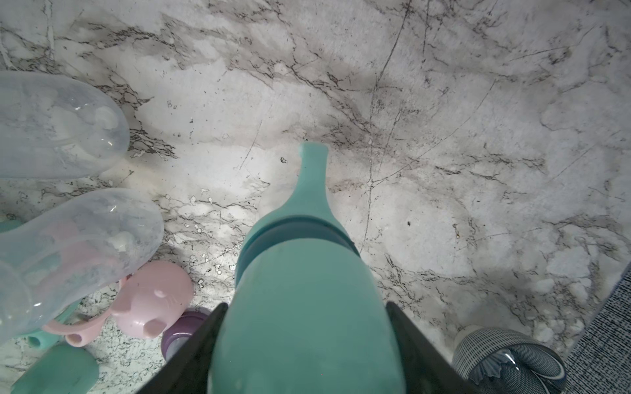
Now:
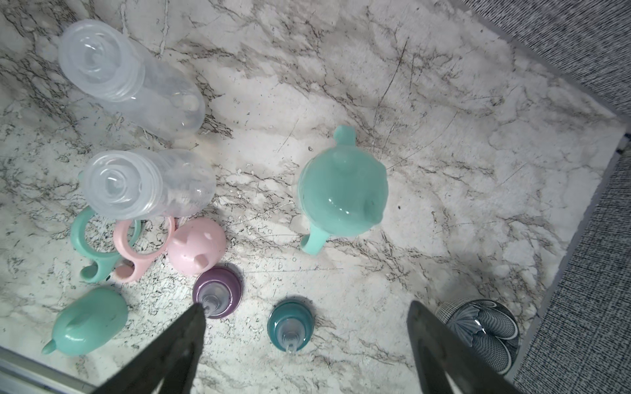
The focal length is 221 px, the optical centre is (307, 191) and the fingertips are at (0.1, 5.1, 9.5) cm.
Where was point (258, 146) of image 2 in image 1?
[212, 165]
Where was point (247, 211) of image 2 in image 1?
[211, 247]
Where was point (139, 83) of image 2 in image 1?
out of view
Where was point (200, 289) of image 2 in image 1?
[168, 344]
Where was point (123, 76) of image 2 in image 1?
out of view
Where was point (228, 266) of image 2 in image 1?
[199, 310]
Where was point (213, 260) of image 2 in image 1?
[174, 317]
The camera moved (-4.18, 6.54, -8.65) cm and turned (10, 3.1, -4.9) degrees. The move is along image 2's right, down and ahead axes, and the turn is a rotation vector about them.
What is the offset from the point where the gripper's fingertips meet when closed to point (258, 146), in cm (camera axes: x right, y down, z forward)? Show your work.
In image 1: (212, 165)
Lens distortion: small
Without the rotation = (212, 165) rotated by (-10, -3.1, 4.9) degrees = (199, 195)
Disparity in x = 199 - 258 = -59 px
Pixels from centre = 199 - 307 = -108 px
Depth = (focal length · move right - pixels from centre · move ahead) / disparity = (221 · (-4.18) - (-108) · (-8.65)) / (-59) = (-923.78 - 934.2) / (-59) = -1857.98 / (-59) = 31.5 cm
Right of the camera ≈ -7.0 cm
Down from the camera ≈ -5.9 cm
From the fingertips = (right, down, depth) - fingertips = (-7.0, -5.9, 31.5) - (0.1, 5.1, 9.5) = (-7.1, -11.0, 22.0) cm
Between the fingers? no
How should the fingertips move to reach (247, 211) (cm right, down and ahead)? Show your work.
In image 1: (211, 247)
Lens distortion: small
Without the rotation = (211, 247) rotated by (-10, -3.1, 4.9) degrees = (183, 283)
Disparity in y = 283 - 211 = 72 px
Pixels from centre = 283 - 191 = 92 px
Depth = (focal length · move down - pixels from centre · move ahead) / disparity = (221 · 6.54 - 92 · (-8.65)) / 72 = (1445.34 - (-795.8)) / 72 = 2241.14 / 72 = 31.1 cm
Right of the camera = (x - centre x) · depth / focal length = (247 - 307) · 31.1 / 221 = -8.4 cm
Down from the camera = (y - centre y) · depth / focal length = (211 - 191) · 31.1 / 221 = 2.8 cm
From the fingertips = (right, down, depth) - fingertips = (-8.4, 2.8, 31.1) - (0.1, 5.1, 9.5) = (-8.5, -2.3, 21.6) cm
Between the fingers? no
